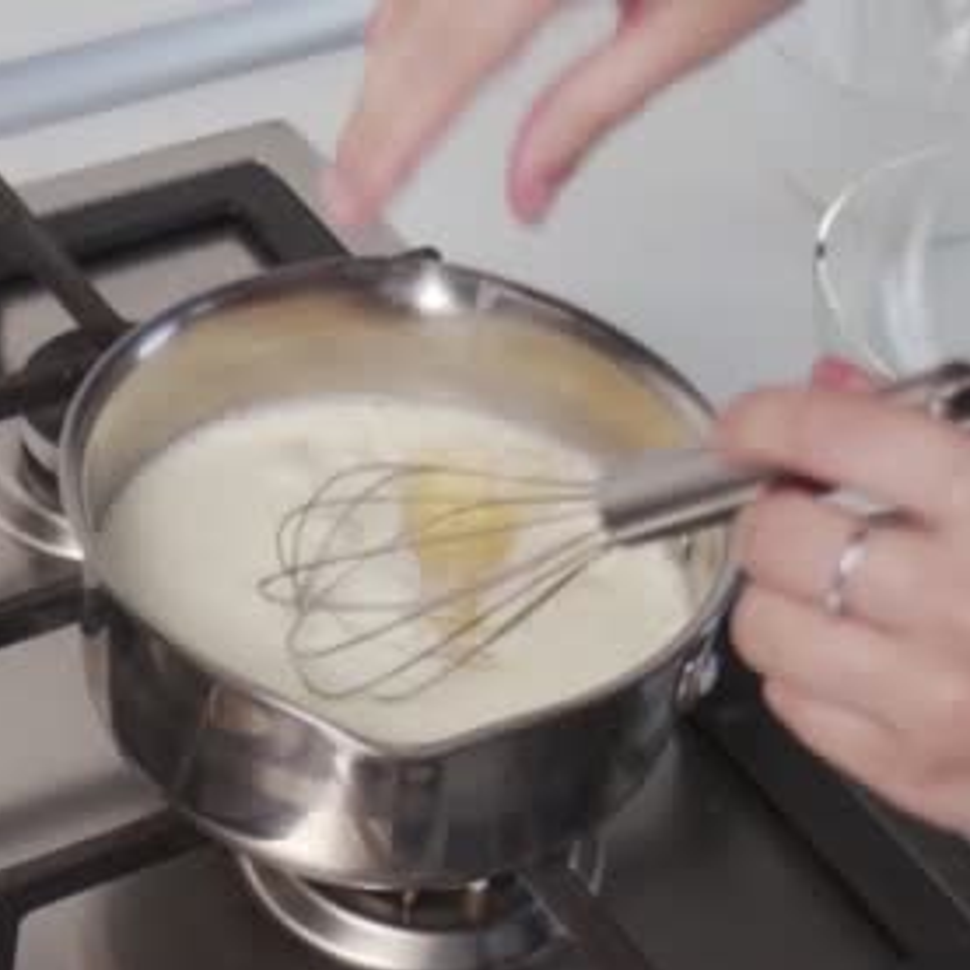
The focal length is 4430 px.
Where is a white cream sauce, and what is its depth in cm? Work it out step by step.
Pixel: (278, 467)
Endpoints: (110, 509), (684, 621)
Size in pixels = sqrt((684 - 110)**2 + (621 - 509)**2) = 585 px
Physical size ~ 14.9 cm
Distance = focal length * physical size / size in pixels = 4430 * 14.9 / 585 = 112.8 cm
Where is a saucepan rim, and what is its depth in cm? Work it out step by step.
Pixel: (383, 285)
Endpoints: (82, 390), (726, 551)
Size in pixels = sqrt((726 - 82)**2 + (551 - 390)**2) = 664 px
Physical size ~ 16.9 cm
Distance = focal length * physical size / size in pixels = 4430 * 16.9 / 664 = 112.8 cm
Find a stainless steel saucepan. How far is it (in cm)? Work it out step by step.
Pixel: (292, 747)
Endpoints: (327, 264), (425, 887)
Size in pixels = sqrt((425 - 327)**2 + (887 - 264)**2) = 631 px
Physical size ~ 14.9 cm
Distance = focal length * physical size / size in pixels = 4430 * 14.9 / 631 = 104.6 cm
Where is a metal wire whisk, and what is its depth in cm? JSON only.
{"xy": [463, 530], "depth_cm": 113.4}
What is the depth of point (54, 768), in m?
1.142
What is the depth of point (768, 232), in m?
1.332
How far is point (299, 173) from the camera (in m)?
1.307
